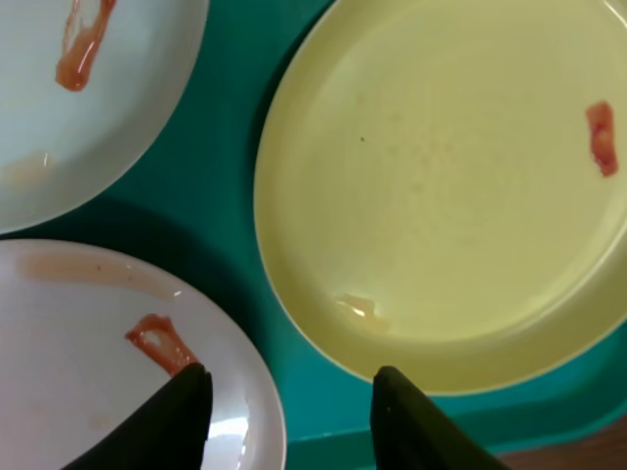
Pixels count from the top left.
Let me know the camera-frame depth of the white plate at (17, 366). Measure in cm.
approximately 17.6 cm

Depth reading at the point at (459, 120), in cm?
approximately 17.3 cm

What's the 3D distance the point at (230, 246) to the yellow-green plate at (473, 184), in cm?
approximately 10.6 cm

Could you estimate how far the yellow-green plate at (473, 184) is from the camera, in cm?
approximately 18.3 cm

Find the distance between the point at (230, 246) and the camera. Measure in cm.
approximately 17.7 cm

